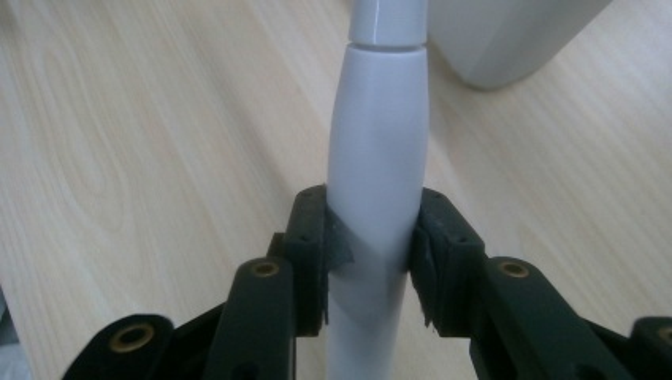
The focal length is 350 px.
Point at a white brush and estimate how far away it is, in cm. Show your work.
Position in the image: (379, 159)
Opposite edges: (326, 186), (420, 192)
Apparent span = √((420 - 326)² + (192 - 186)²) = 94 px
Physical span ≈ 2.3 cm
Distance from the camera = focal length × physical span / apparent span = 350 × 2.3 / 94 = 8.6 cm
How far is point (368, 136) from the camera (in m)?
0.077
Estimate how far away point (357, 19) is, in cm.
7.3
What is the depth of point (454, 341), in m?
0.176
